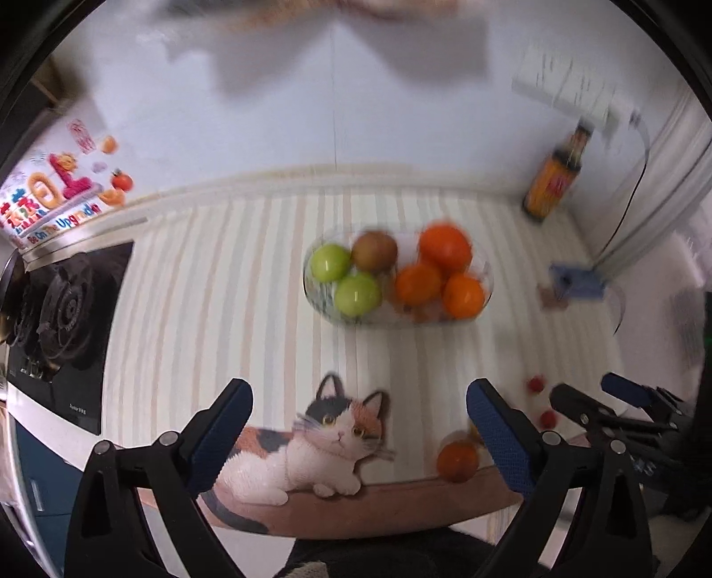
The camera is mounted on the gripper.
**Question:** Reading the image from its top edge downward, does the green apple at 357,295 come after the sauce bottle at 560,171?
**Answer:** Yes

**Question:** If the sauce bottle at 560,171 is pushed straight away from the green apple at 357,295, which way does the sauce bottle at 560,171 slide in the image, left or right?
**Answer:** Right

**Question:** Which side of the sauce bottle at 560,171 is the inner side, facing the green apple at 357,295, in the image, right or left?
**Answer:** Left

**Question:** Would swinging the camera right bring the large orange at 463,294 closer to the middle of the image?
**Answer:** Yes

